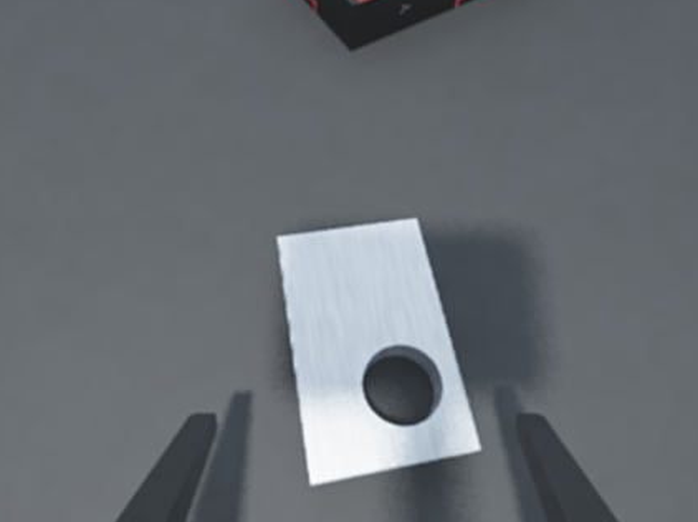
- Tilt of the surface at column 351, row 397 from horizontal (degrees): 0
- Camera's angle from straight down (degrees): 27
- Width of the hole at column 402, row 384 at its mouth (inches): 0.9
